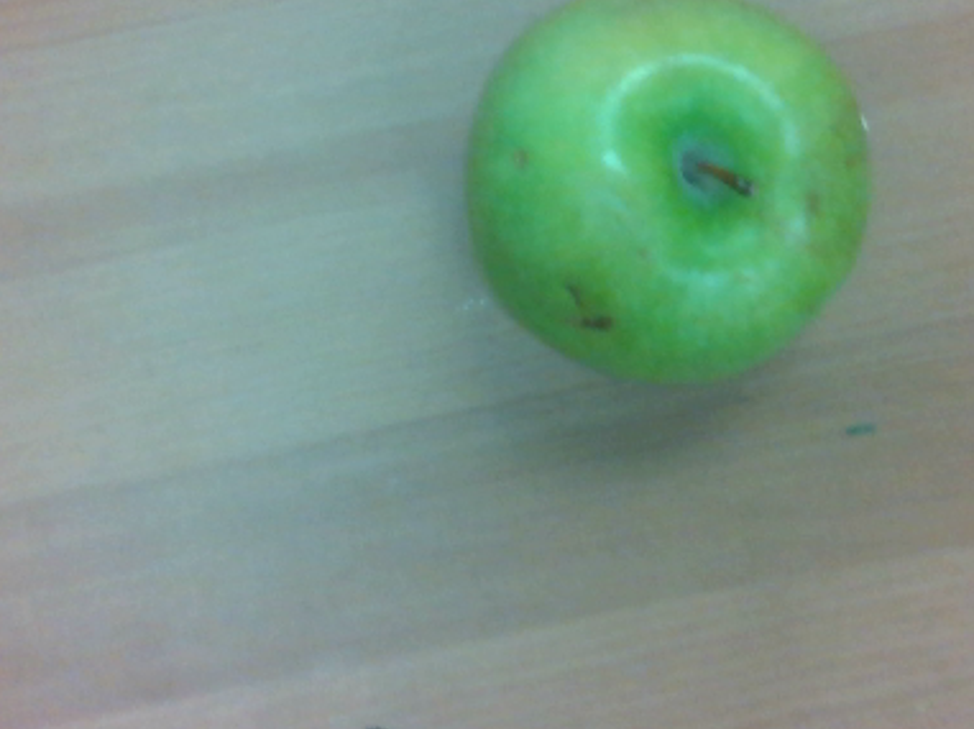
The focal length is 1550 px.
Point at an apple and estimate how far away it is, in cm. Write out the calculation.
Pixel: (668, 182)
Endpoints: (466, 182), (870, 182)
Apparent size = 870 - 466 = 404 px
Physical size ≈ 7.0 cm
Distance from the camera = focal length * physical size / apparent size = 1550 * 7.0 / 404 = 26.9 cm
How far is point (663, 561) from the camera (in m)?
0.303
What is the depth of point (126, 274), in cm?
30.7
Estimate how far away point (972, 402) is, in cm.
30.5
